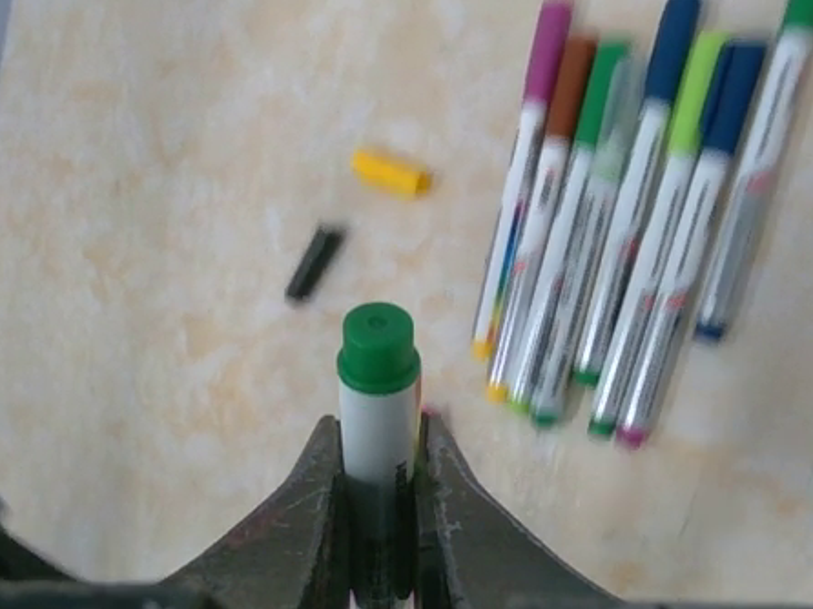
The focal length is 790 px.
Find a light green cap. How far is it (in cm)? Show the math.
Pixel: (710, 42)
Edge pixels: (679, 152), (711, 32)
Apparent size = sqrt((711 - 679)**2 + (152 - 32)**2) = 124 px
Real size ~ 4.0 cm
Distance from the camera = focal length * real size / apparent size = 790 * 4.0 / 124 = 25.5 cm
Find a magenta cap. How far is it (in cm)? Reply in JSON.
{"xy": [555, 20], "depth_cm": 29.9}
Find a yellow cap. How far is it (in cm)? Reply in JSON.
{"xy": [387, 172], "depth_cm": 34.5}
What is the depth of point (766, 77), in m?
0.256
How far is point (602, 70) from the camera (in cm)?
28.4
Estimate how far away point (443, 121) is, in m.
0.340
